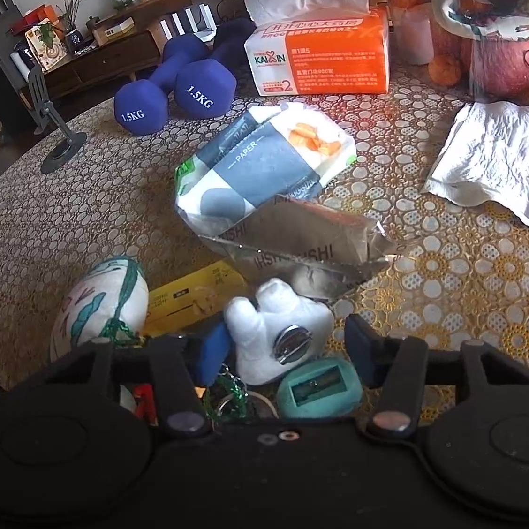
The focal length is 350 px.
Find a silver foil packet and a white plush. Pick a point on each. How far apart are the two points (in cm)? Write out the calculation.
Silver foil packet: at (311, 247), depth ≈ 14.7 cm
White plush: at (276, 325), depth ≈ 13.8 cm
Gap in the image plane ≈ 3.4 cm
Depth gap = 14.7 - 13.8 = 0.9 cm
Straight-line distance = sqrt(gap in the image plane^2 + depth gap^2) = sqrt(3.4^2 + 0.9^2) = 3.5 cm
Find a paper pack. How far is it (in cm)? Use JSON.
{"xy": [260, 158], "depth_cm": 21.0}
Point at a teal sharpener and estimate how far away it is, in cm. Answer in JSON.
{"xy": [319, 388], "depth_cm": 14.4}
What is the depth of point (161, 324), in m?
0.168
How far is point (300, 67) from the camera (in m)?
0.295
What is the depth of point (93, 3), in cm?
146.9
